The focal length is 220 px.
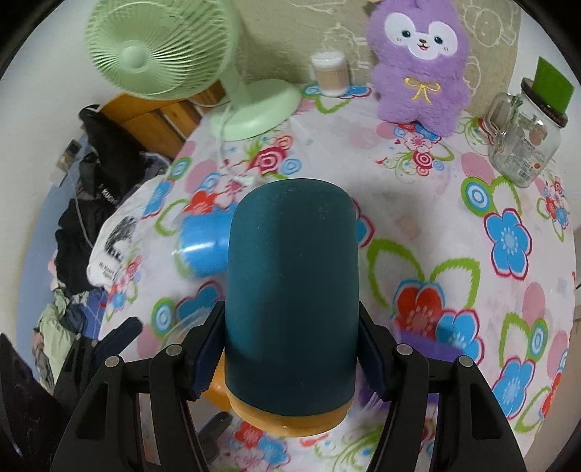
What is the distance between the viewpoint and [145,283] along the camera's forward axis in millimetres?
278

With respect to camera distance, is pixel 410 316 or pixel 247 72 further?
pixel 247 72

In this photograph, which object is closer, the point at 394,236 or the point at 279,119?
the point at 394,236

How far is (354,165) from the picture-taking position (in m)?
0.249

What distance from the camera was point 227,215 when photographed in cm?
20.4

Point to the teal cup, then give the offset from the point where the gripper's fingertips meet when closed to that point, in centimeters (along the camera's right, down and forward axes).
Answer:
[290,290], offset (0.0, -2.2, -5.4)

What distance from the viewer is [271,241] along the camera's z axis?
8.0 centimetres

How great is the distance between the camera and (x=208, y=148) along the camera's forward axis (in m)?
0.339

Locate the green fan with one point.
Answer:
[159,47]

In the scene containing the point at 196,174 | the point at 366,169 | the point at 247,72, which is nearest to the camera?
the point at 366,169

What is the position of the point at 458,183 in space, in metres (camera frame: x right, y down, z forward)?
(0.204, -0.079, 0.203)

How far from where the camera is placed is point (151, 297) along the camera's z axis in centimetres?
26.8

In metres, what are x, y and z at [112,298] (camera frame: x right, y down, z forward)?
(-0.308, 0.087, 0.294)

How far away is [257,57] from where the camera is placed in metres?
0.309

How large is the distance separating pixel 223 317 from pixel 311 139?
0.267m

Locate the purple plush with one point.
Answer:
(417,61)

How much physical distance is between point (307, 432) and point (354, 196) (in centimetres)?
22.3

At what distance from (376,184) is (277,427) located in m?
0.242

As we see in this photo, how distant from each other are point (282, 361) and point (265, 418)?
0.028 meters

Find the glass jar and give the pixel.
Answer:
[523, 145]

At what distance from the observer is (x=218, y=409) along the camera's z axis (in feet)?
0.631
